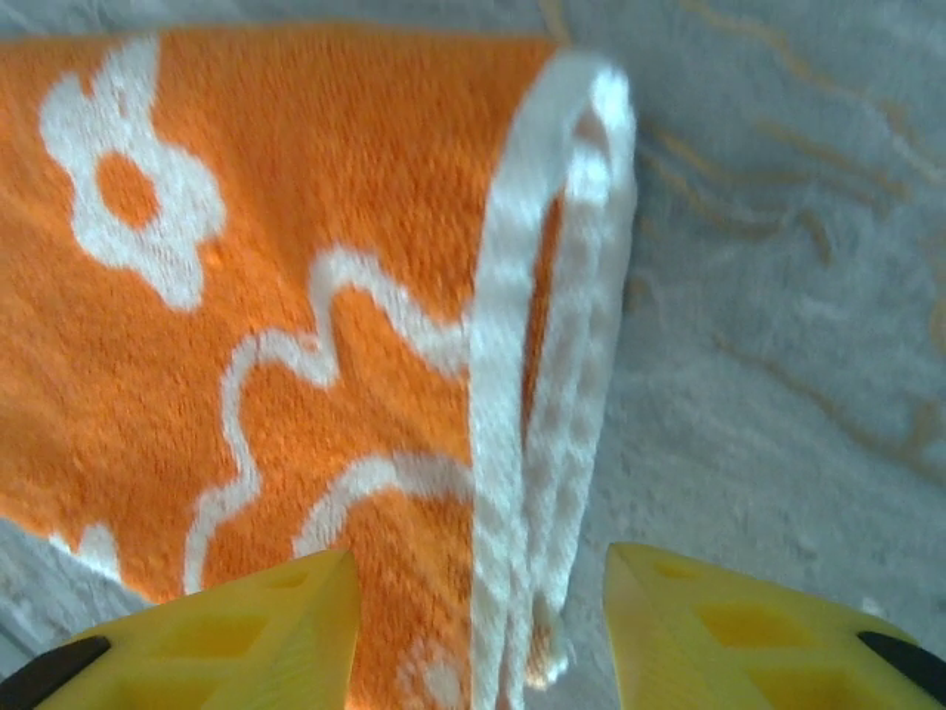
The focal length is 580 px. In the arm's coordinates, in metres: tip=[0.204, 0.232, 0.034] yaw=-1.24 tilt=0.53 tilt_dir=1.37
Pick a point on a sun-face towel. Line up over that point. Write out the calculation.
Sun-face towel: pixel (317, 259)
Spot straight below the gripper: (513, 538)
Error right in the image: about -0.021 m
Error up in the image: about 0.050 m
Image right, in the arm's axes = (cos(yaw), sin(yaw)) = (cos(-1.24), sin(-1.24)) = (0.325, -0.946)
Image up, in the arm's axes = (-sin(yaw), cos(yaw)) = (0.946, 0.325)
Move = error right * image right + error up * image up = -0.021 * (0.325, -0.946) + 0.050 * (0.946, 0.325) = (0.040, 0.036) m
Target = tip + move = (0.204, 0.232) + (0.040, 0.036) = (0.244, 0.268) m
Distance to move = sqrt(0.040^2 + 0.036^2) = 0.054 m
Lined up before moving (within 0.02 m)? 0.054 >= 0.02, so no
